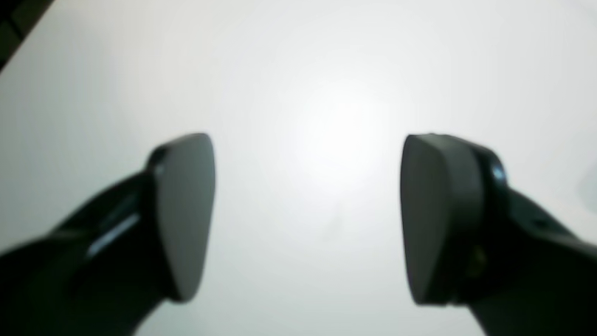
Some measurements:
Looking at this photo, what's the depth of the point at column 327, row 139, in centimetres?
28.8 centimetres
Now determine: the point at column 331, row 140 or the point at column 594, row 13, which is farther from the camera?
The point at column 594, row 13
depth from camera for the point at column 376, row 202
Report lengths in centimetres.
27.0 centimetres
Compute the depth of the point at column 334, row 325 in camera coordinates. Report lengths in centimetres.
24.1 centimetres
